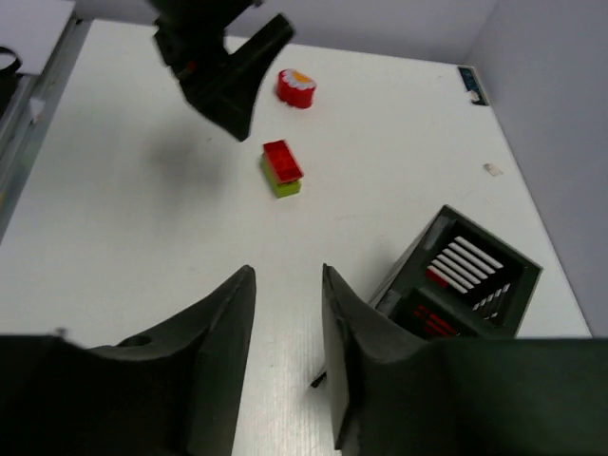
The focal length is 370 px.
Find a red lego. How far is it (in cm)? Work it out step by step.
Location: (283, 165)
Opposite edges: (270, 166), (293, 156)
Size in the image = √((293 − 270)² + (166 − 156)²) = 25 px
Actual size ≈ 3.3 cm
Depth = focal length × actual size / size in the image = 370 × 3.3 / 25 = 48.8 cm
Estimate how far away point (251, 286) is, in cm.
13.3
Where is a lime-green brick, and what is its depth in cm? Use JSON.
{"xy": [281, 190], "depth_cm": 48.2}
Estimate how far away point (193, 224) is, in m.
0.450
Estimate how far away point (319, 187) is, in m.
0.513
